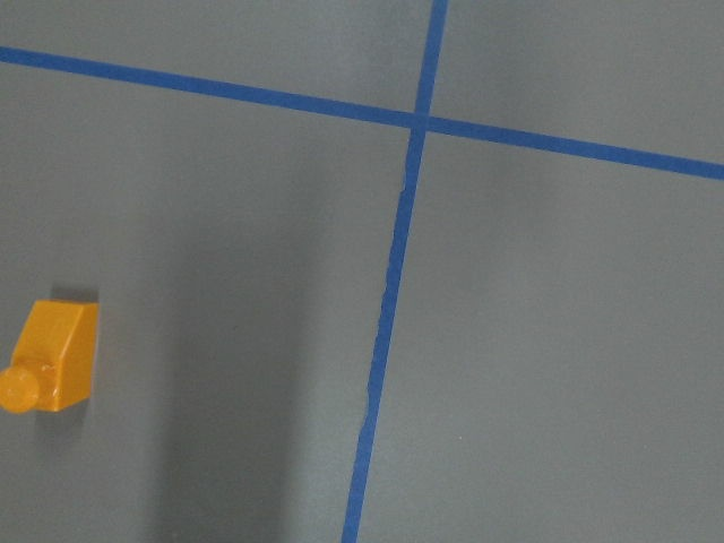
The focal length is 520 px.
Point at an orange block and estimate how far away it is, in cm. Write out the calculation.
Pixel: (49, 373)
Endpoints: (43, 410), (52, 299)
Span in pixels = sqrt((52 - 43)^2 + (410 - 299)^2) = 111 px
Actual span ≈ 6.8 cm
Distance = focal length * actual span / span in pixels = 520 * 6.8 / 111 = 31.9 cm
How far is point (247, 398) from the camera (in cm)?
35.0
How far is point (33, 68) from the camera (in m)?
0.35
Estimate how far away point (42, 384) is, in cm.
30.3
